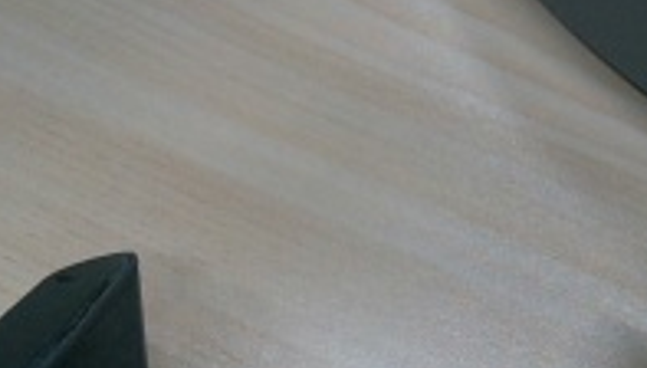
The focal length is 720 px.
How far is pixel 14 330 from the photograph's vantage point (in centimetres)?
7.1

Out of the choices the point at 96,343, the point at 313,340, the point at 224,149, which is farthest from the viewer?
the point at 224,149

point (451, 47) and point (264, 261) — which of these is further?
point (451, 47)

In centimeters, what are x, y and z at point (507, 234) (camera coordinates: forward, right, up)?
(11.7, 3.1, -0.9)

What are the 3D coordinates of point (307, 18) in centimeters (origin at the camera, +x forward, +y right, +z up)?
(14.6, -0.3, 3.3)

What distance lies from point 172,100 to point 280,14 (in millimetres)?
29

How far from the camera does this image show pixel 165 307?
0.112 meters

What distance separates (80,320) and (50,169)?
60 mm

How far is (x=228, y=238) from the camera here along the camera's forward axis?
0.389 ft

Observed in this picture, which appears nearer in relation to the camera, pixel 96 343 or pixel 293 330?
pixel 96 343

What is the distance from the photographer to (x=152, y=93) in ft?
0.447

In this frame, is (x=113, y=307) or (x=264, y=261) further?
(x=264, y=261)

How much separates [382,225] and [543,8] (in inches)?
2.37

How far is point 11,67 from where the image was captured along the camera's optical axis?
0.462 ft

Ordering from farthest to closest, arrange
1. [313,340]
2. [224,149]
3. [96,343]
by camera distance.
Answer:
[224,149], [313,340], [96,343]

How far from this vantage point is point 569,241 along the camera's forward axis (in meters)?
0.116

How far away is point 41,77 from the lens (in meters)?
0.139

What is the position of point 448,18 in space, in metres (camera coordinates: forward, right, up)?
(0.145, 0.025, 0.033)

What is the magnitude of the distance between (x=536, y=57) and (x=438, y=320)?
0.059m

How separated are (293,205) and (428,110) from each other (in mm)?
31

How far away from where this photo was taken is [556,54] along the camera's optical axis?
139 millimetres

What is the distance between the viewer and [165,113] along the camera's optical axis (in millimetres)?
133
